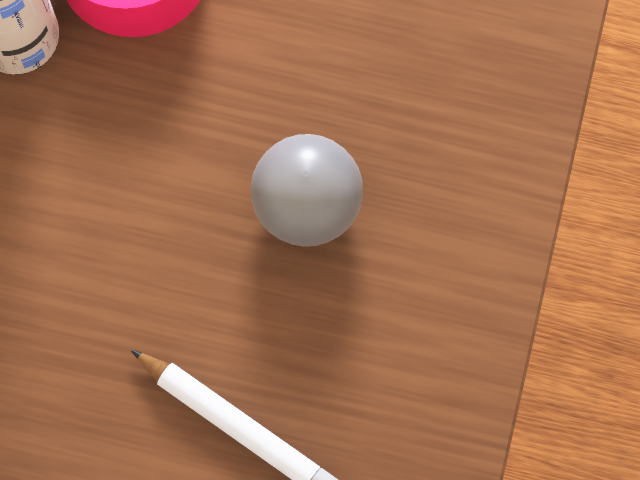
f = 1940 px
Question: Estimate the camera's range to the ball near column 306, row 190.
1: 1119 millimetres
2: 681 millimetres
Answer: 1

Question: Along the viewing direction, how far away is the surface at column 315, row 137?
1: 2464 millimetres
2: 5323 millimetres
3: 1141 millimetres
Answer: 3

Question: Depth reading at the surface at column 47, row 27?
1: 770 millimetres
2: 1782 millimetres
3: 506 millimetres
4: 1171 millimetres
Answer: 4

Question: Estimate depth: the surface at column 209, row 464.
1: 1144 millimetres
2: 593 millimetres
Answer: 1

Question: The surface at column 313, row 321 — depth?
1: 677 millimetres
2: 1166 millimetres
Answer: 2

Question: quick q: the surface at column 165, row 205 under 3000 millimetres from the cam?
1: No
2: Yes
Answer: 2

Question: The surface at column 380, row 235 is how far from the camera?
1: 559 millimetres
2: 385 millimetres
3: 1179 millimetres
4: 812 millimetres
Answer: 3

